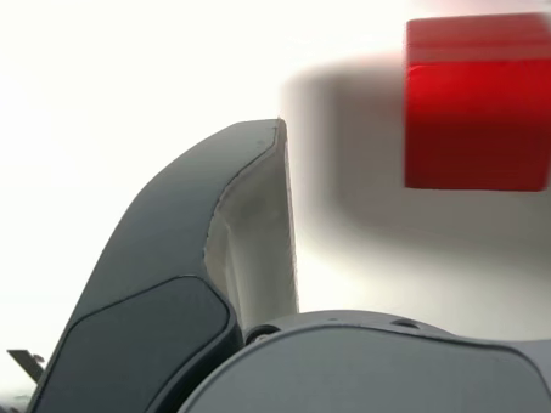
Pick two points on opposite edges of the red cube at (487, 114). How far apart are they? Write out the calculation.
Physical size ≈ 5.3 cm
Opposite edges: (487, 16), (487, 188)
Apparent size = 188 - 16 = 172 px
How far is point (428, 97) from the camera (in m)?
0.12
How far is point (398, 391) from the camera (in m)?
0.05
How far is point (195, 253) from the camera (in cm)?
7.8
